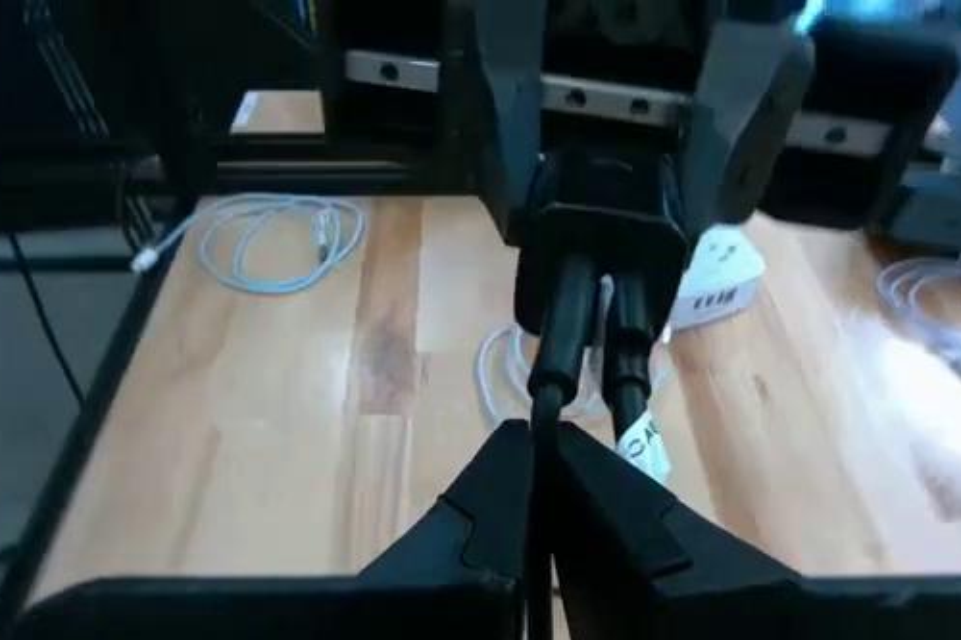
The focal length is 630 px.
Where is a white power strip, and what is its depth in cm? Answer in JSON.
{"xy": [721, 277], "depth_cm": 44.9}
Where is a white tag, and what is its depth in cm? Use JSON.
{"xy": [650, 444], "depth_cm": 10.0}
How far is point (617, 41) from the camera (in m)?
0.189
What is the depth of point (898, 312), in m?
0.485
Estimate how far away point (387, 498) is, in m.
0.376
